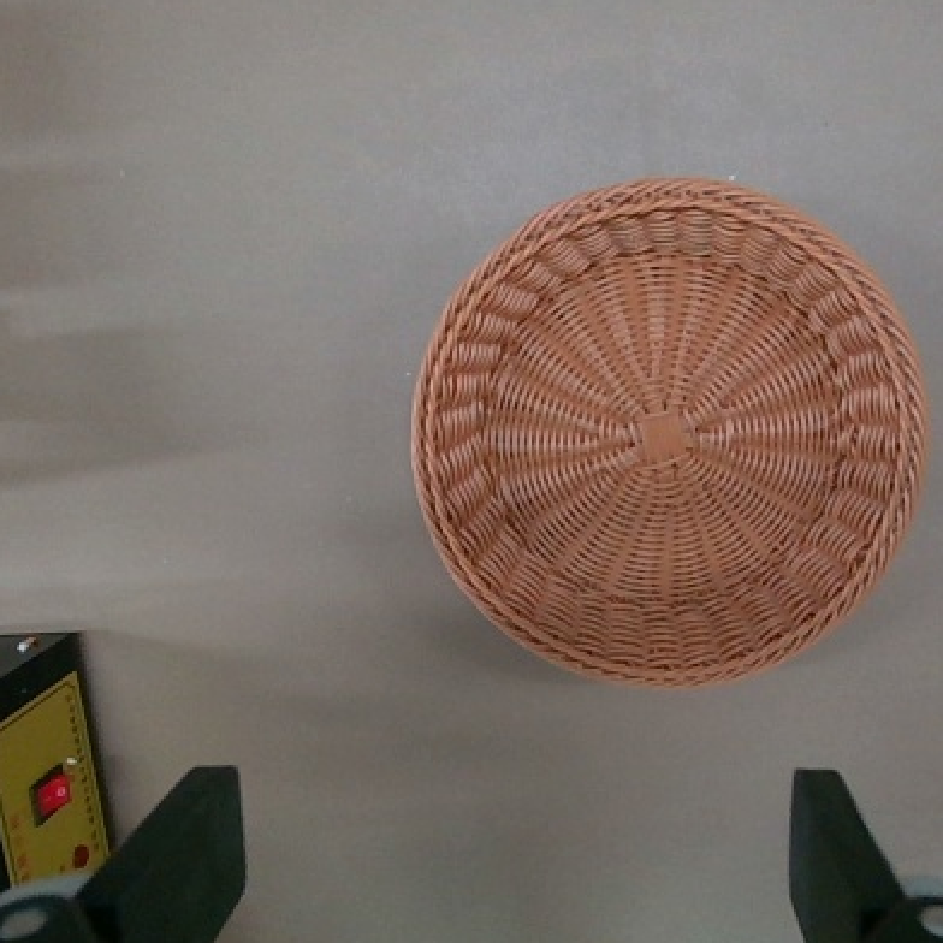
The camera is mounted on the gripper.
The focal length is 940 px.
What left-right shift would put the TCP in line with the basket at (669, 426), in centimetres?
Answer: right 6.1 centimetres
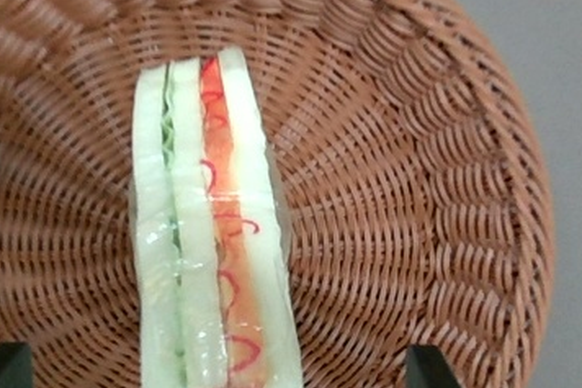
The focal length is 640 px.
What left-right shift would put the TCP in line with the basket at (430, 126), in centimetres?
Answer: right 8.5 centimetres
